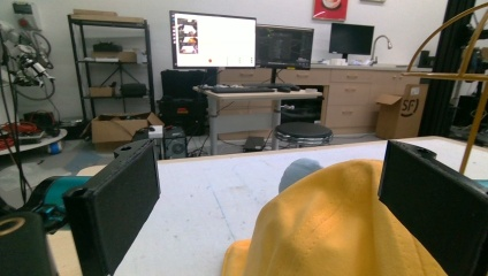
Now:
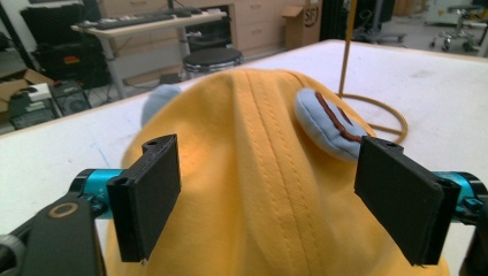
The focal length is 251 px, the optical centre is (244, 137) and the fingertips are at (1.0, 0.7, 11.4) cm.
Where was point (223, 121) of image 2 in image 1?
[358, 198]
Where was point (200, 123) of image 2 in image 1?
[336, 195]
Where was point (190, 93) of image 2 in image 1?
[331, 170]
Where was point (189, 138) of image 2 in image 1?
[325, 205]
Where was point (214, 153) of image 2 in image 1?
[348, 222]
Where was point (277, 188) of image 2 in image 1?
[414, 266]
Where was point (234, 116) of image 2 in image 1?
[372, 198]
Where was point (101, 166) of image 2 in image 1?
[215, 206]
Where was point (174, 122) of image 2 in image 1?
[314, 189]
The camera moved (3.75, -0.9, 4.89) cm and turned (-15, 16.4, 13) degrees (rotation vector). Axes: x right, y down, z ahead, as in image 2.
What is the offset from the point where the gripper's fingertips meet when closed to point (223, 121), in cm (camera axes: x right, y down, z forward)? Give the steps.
Same point in image 1: (358, 198)
Lens distortion: small
With the camera's turn undone = (358, 198) rotated by (15, -16.4, -13) degrees = (281, 112)
Parallax in x = 281 − 223 = 58 px
Pixels from centre = 281 − 244 = 37 px
Depth = (focal length × move right − pixels from centre × move ahead) ÷ parallax = (251 × 3.75 − 37 × 4.89) ÷ 58 = (941.25 − 180.93) ÷ 58 = 760.32 ÷ 58 = 13.1 cm
Right of the camera = (x − centre x) × depth ÷ focal length = (223 − 244) × 13.1 ÷ 251 = -1.1 cm
Down from the camera = (y − centre y) × depth ÷ focal length = (121 − 137) × 13.1 ÷ 251 = -0.8 cm
From the fingertips = (right, down, depth) − fingertips = (-1.1, -0.8, 13.1) − (1.0, 0.7, 11.4) = (-2.1, -1.5, 1.7) cm
Between the fingers? no
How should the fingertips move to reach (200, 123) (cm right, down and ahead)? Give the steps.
Same point in image 1: (336, 195)
Lens distortion: small
With the camera's turn undone = (336, 195) rotated by (15, -16.4, -13) degrees = (262, 114)
Parallax in x = 262 − 200 = 62 px
Pixels from centre = 262 − 244 = 18 px
Depth = (focal length × move right − pixels from centre × move ahead) ÷ parallax = (251 × 3.75 − 18 × 4.89) ÷ 62 = (941.25 − 88.02) ÷ 62 = 853.23 ÷ 62 = 13.8 cm
Right of the camera = (x − centre x) × depth ÷ focal length = (200 − 244) × 13.8 ÷ 251 = -2.4 cm
Down from the camera = (y − centre y) × depth ÷ focal length = (123 − 137) × 13.8 ÷ 251 = -0.8 cm
From the fingertips = (right, down, depth) − fingertips = (-2.4, -0.8, 13.8) − (1.0, 0.7, 11.4) = (-3.4, -1.5, 2.4) cm
Between the fingers? no
